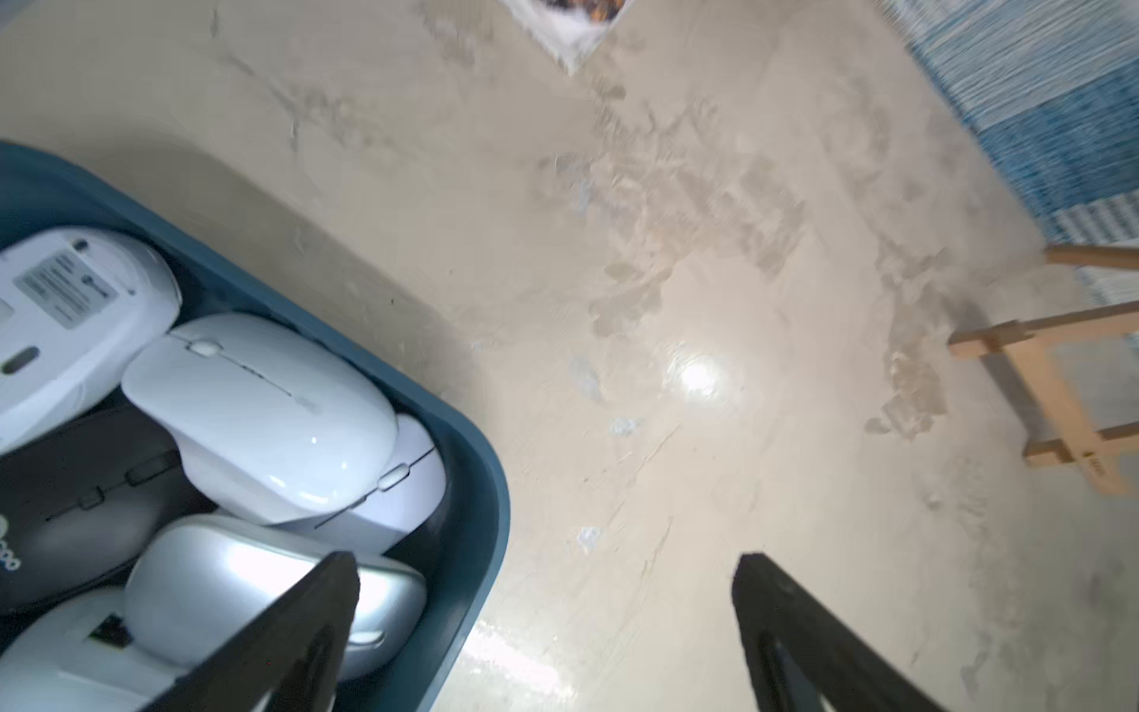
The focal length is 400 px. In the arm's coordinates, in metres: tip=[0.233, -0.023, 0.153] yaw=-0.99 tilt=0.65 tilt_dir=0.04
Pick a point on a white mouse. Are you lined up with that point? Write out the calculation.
White mouse: pixel (279, 421)
Spot straight below the gripper: (481, 486)
Gap right in the picture ~ -0.077 m
Gap up in the picture ~ 0.029 m
Picture right, in the arm's axes = (cos(yaw), sin(yaw)) = (cos(-0.99), sin(-0.99)) = (0.549, -0.836)
Picture up, in the arm's axes = (-sin(yaw), cos(yaw)) = (0.836, 0.549)
Move = gap right * picture right + gap up * picture up = -0.077 * (0.549, -0.836) + 0.029 * (0.836, 0.549) = (-0.018, 0.080) m
New position = tip + move = (0.233, -0.023) + (-0.018, 0.080) = (0.215, 0.057) m
Length of the move = sqrt((-0.018)**2 + 0.080**2) = 0.082 m
Lined up (within 0.02 m)? 0.082 >= 0.02, so no
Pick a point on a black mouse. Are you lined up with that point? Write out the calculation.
Black mouse: pixel (96, 485)
Spot straight below the gripper: (481, 486)
Gap right in the picture ~ -0.139 m
Gap up in the picture ~ 0.006 m
Picture right, in the arm's axes = (cos(yaw), sin(yaw)) = (cos(-0.99), sin(-0.99)) = (0.549, -0.836)
Picture up, in the arm's axes = (-sin(yaw), cos(yaw)) = (0.836, 0.549)
Move = gap right * picture right + gap up * picture up = -0.139 * (0.549, -0.836) + 0.006 * (0.836, 0.549) = (-0.071, 0.119) m
New position = tip + move = (0.233, -0.023) + (-0.071, 0.119) = (0.162, 0.096) m
Length of the move = sqrt((-0.071)**2 + 0.119**2) = 0.139 m
Lined up (within 0.02 m)? 0.139 >= 0.02, so no
